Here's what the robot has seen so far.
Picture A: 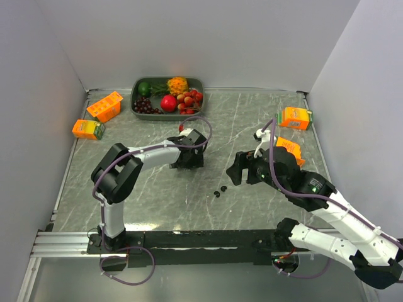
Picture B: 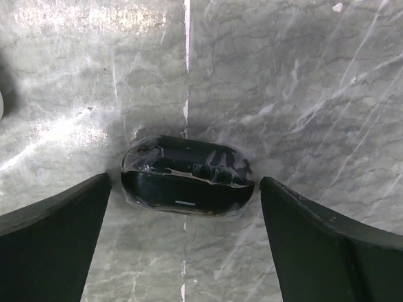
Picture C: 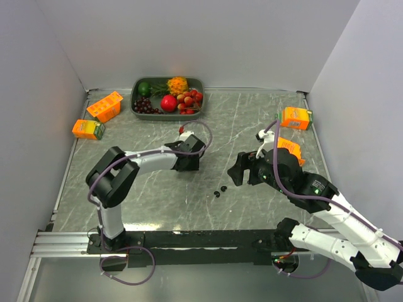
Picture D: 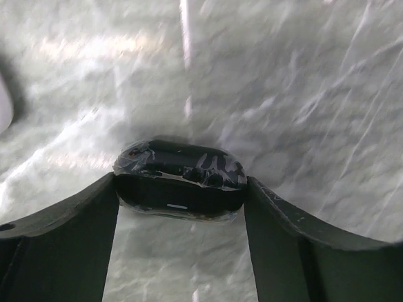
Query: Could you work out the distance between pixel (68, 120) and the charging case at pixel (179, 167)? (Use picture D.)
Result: 2.7 inches
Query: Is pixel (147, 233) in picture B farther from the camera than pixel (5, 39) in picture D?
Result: Yes
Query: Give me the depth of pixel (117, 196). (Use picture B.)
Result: 6.2 inches
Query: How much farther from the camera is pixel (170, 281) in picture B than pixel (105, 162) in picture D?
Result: 1.3 inches
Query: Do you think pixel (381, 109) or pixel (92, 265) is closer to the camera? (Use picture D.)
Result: Pixel (92, 265)
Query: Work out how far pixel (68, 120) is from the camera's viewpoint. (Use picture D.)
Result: 5.6 inches
